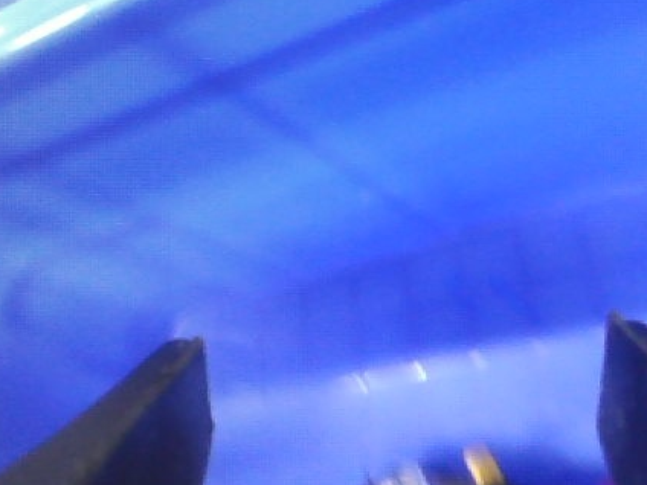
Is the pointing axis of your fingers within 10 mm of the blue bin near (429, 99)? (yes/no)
No
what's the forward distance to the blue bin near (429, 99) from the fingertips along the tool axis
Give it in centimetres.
Still 8.9 cm.
